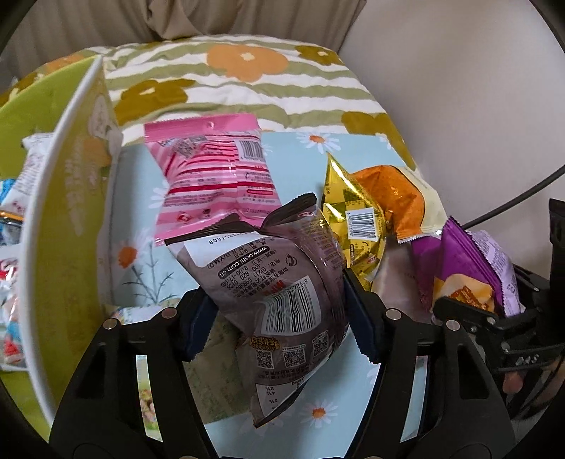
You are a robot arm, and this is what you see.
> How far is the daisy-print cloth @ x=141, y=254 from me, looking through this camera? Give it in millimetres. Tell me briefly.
That's 163 mm.
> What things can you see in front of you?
I can see several colourful packets, a flowery cloth, a yellow-green container with packets inside, a dark cable and black gripper parts.
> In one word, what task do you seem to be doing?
Sorting
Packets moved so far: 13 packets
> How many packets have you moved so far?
13 packets
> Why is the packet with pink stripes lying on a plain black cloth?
It isn't on a plain black cloth; the cloth under it is light blue with a flower print.
